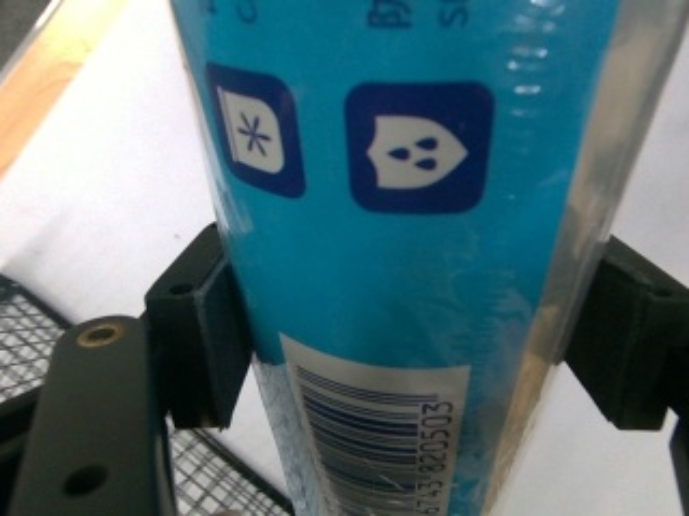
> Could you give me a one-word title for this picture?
Grasp
> For this image, is the spot at (48,158) less than 24 inches away from the camera? (yes/no)
yes
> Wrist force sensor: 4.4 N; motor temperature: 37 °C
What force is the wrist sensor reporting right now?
4.4 N
> The spot at (470,407) or the spot at (685,241), which one's closer?
the spot at (470,407)
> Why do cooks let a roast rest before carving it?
Resting helps the meat hold on to its juices, so less runs out when it is sliced.
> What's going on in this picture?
Two black gripper jaws are on either side of a clear plastic item with a blue label, above a white surface with some black mesh and a strip of wood at the edges.
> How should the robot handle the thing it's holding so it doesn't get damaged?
Grip it gently but firmly from both sides, since squeezing too hard could dent or crush the clear plastic.
